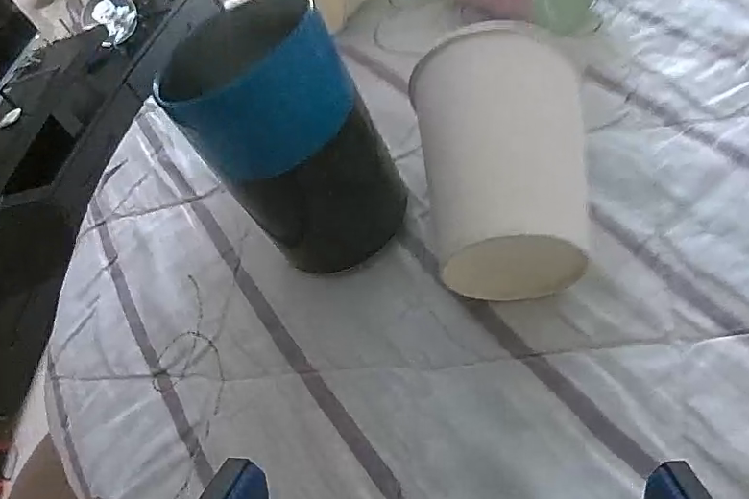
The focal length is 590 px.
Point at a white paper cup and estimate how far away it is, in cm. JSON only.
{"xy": [493, 94], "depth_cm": 20.0}
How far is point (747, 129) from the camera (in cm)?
23.4
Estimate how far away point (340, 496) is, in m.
0.207
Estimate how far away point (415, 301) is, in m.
0.239
